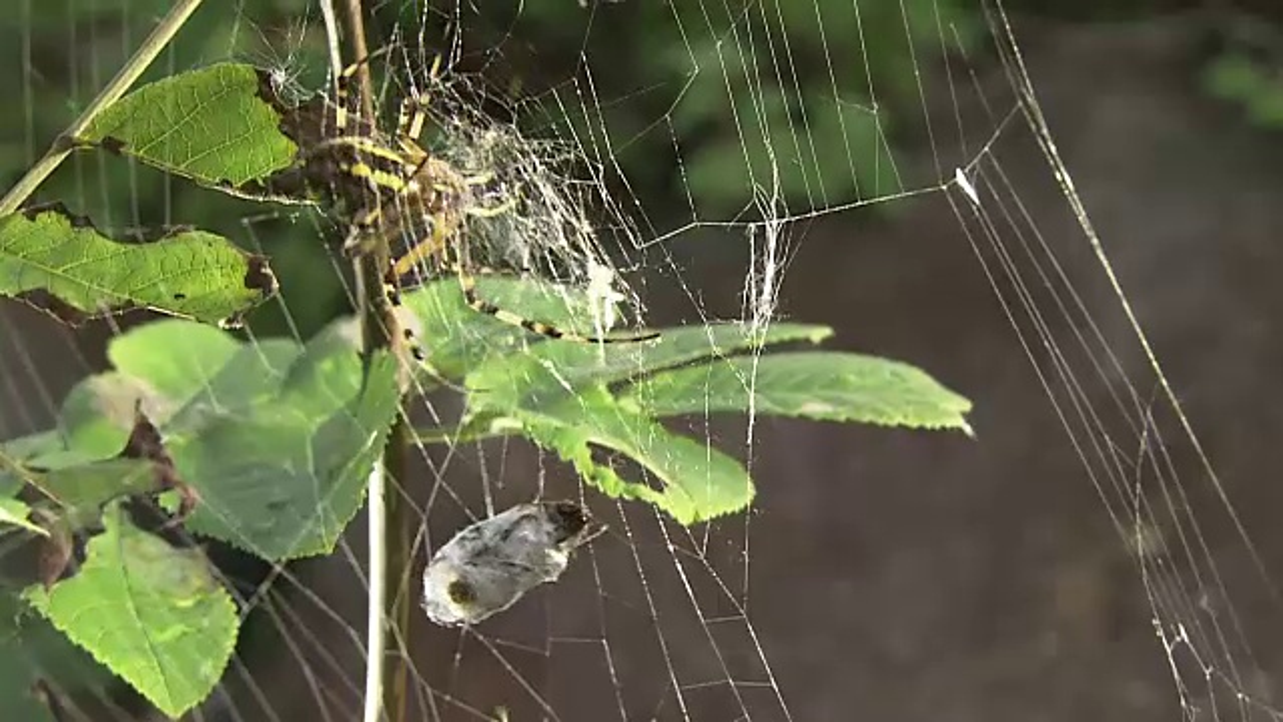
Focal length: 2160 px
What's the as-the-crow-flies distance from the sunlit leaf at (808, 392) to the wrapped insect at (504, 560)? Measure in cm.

About 3.6cm.

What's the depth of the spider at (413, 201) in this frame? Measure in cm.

About 24.3cm.

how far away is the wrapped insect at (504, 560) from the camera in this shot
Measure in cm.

About 20.3cm.

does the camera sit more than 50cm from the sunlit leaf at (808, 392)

No.

